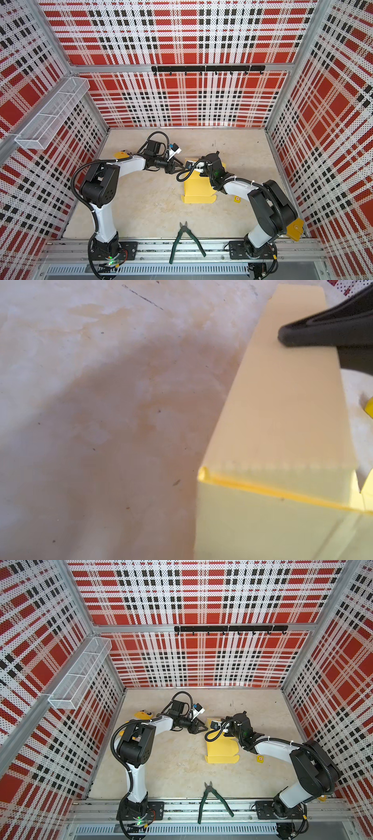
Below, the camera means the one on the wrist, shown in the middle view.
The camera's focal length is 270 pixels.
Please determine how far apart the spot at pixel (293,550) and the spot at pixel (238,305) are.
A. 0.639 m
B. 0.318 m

B.

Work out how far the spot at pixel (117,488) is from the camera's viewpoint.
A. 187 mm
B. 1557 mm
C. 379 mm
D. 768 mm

A.

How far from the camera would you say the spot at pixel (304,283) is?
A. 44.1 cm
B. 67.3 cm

A.

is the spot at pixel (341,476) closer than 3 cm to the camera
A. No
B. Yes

A.

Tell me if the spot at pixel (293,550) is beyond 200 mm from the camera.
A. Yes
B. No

B.

